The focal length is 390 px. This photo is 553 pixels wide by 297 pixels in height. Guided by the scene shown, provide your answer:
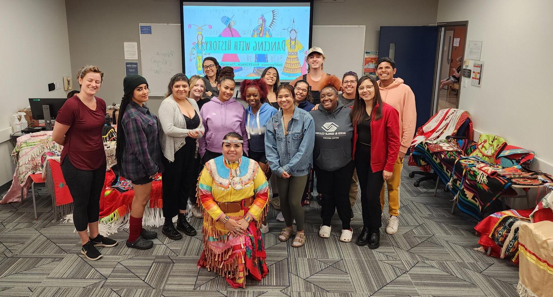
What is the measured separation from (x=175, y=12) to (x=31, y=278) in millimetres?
4389

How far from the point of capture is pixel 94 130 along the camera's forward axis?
107 inches

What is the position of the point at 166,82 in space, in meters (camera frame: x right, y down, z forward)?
(-1.75, -1.04, 6.18)

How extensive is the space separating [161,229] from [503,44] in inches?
157

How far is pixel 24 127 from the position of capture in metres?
4.49

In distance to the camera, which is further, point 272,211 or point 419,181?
point 419,181

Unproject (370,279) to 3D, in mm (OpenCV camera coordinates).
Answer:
(664, 934, 2758)

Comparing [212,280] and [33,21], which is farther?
[33,21]

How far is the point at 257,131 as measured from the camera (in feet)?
10.7

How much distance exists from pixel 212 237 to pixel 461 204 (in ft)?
7.88

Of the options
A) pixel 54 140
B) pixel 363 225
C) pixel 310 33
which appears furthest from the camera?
pixel 310 33

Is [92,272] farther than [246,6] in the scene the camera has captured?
No

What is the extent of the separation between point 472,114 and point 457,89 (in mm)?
835

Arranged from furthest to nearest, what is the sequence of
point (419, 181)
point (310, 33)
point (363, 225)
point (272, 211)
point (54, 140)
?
point (310, 33)
point (419, 181)
point (272, 211)
point (363, 225)
point (54, 140)

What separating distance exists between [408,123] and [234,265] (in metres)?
1.82

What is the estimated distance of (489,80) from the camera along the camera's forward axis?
445 cm

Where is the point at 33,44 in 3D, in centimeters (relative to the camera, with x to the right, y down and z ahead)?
(-309, -132, 494)

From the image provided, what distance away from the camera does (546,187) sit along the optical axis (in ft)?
9.84

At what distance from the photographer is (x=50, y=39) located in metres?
5.41

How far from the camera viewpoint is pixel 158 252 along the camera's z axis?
3.10 m

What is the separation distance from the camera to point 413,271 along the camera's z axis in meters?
2.87

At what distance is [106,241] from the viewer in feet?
10.4

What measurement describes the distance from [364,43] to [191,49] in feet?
8.81
